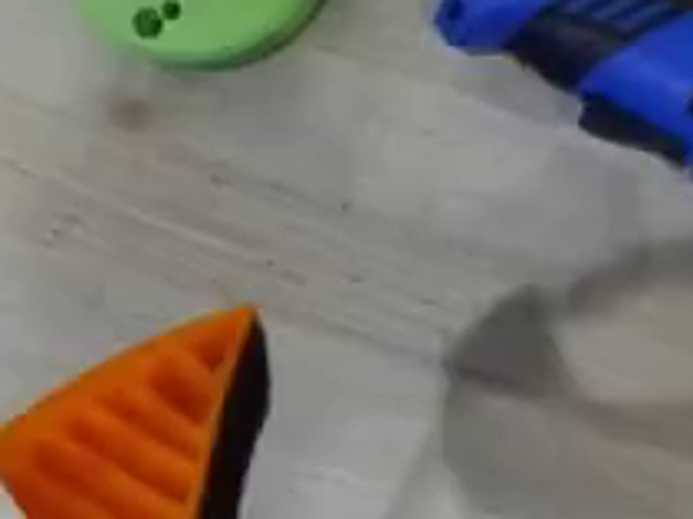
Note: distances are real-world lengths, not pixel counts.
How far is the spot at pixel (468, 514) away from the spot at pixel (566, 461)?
Around 0.037 meters.

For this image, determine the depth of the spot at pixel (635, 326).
Around 0.386 meters.

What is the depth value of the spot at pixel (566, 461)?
Around 0.390 meters.

